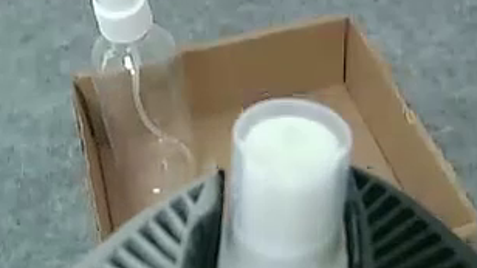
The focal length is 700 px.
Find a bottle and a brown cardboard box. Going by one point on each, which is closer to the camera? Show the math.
Bottle: at (137, 73), depth ~ 32.4 cm
Brown cardboard box: at (322, 61), depth ~ 42.2 cm
Comparison: 32.4 < 42.2
Answer: bottle
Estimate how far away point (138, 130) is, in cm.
35.7
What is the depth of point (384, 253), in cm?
10.8
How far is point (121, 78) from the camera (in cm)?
32.4
